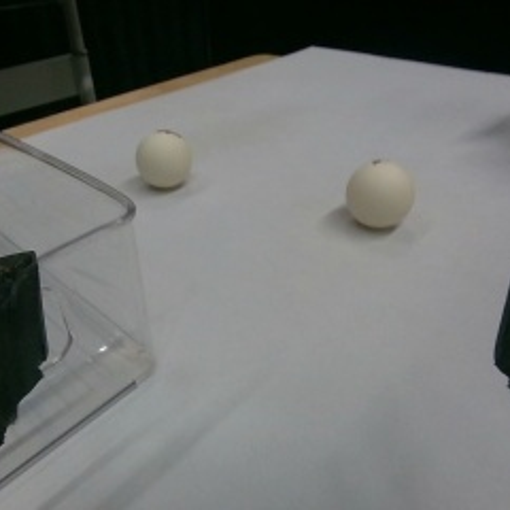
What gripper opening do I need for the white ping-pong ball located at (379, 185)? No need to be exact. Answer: About 37 millimetres.
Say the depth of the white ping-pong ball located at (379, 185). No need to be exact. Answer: About 260 millimetres.
